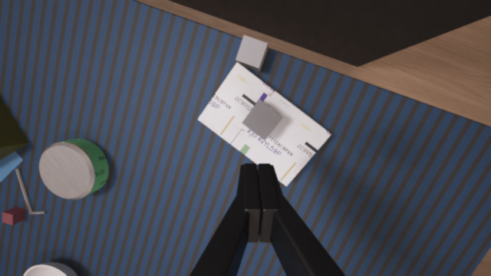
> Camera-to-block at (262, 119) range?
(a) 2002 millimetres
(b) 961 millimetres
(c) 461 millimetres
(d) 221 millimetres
d
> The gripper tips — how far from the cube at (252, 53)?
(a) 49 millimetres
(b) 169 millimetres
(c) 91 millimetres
b
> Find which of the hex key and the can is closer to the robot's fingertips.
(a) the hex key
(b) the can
b
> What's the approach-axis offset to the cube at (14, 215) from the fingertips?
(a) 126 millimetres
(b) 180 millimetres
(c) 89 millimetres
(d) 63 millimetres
a
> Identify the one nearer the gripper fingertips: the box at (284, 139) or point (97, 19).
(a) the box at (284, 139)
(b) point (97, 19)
a
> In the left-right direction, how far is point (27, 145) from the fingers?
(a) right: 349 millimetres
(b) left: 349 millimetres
b
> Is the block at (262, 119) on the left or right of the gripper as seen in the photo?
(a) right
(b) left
a
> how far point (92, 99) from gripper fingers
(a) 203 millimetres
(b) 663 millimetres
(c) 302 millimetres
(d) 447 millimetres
c
